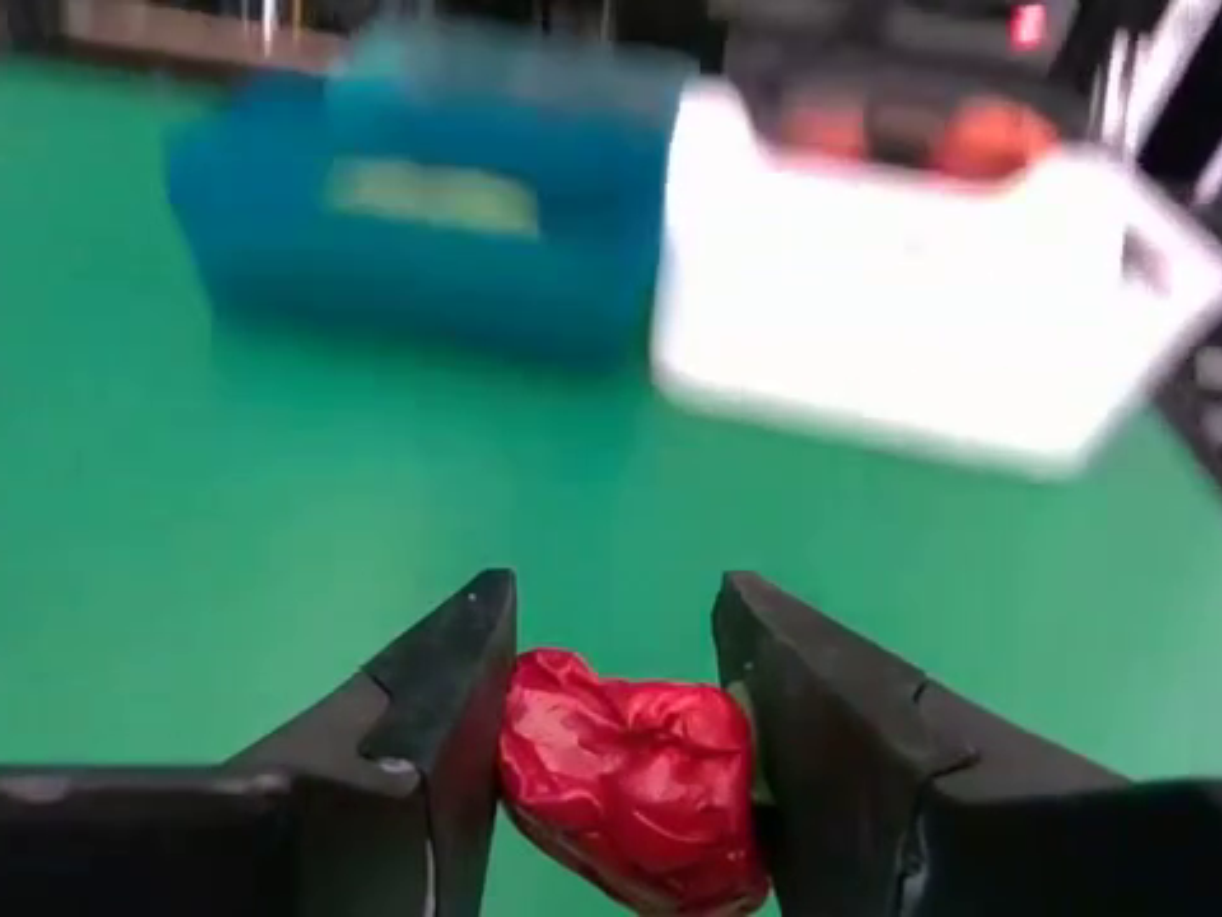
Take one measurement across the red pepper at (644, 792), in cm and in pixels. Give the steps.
Real size ≈ 2.6 cm
Edge pixels: (500, 757), (753, 819)
Size in pixels = √((753 - 500)² + (819 - 757)²) = 260 px
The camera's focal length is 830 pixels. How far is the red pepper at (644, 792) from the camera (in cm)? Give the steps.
Distance = focal length × real size / size in pixels = 830 × 2.6 / 260 = 8.3 cm
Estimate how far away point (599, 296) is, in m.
0.30
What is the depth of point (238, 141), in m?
0.33
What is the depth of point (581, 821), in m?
0.08
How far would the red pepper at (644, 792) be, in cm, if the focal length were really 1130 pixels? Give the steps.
Distance = focal length × real size / size in pixels = 1130 × 2.6 / 260 = 11.3 cm
